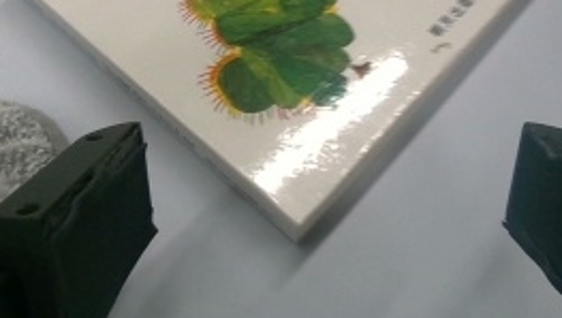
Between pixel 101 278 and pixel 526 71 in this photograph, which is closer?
pixel 101 278

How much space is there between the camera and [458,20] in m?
0.137

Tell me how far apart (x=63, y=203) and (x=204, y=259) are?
5.7cm

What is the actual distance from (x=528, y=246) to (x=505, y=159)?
4.9 centimetres

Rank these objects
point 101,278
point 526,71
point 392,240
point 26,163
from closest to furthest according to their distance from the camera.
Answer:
point 101,278 → point 26,163 → point 392,240 → point 526,71

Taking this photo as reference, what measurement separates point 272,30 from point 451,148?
0.063 metres

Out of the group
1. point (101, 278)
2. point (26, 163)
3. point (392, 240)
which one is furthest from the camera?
point (392, 240)

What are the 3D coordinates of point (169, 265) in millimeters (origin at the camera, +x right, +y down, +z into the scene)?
(-28, 27, 120)

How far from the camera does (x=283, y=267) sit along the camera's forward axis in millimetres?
120

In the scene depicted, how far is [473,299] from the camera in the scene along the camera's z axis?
116 mm

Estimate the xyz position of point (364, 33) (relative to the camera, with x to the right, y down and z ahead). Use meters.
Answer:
(0.025, -0.037, 0.134)

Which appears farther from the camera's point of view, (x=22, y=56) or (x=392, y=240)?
(x=22, y=56)

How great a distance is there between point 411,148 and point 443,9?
0.145 feet

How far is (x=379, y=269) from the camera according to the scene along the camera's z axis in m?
0.120

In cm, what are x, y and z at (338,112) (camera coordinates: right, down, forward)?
(1.5, -1.3, 12.3)

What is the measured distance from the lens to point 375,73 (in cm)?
12.8

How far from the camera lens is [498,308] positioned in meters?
0.115

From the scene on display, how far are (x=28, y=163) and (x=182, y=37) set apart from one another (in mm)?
55

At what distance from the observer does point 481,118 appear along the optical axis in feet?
0.454

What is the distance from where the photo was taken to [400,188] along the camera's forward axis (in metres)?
0.129

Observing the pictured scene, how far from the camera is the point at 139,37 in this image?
0.442ft

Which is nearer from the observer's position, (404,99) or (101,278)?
(101,278)

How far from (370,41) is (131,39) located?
69mm
